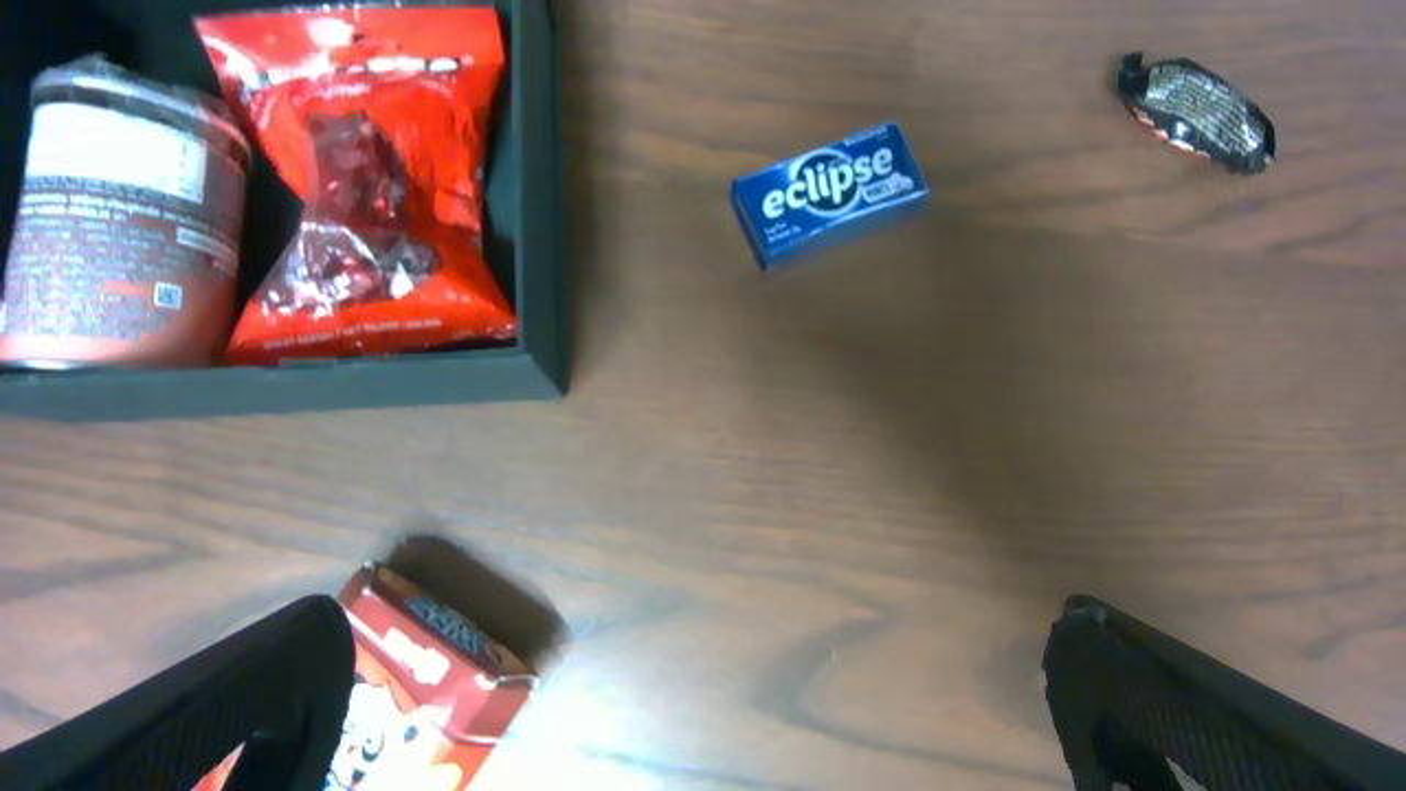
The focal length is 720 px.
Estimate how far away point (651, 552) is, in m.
0.291
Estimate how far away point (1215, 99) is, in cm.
31.3
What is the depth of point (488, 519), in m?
0.290
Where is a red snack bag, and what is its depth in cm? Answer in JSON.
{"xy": [359, 84], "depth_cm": 27.5}
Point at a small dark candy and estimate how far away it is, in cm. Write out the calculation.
Location: (1198, 113)
Edge pixels: (1119, 71), (1274, 149)
Apparent size = √((1274 - 1119)² + (149 - 71)²) = 174 px
Actual size ≈ 7.5 cm
Depth = focal length × actual size / apparent size = 720 × 7.5 / 174 = 31.0 cm
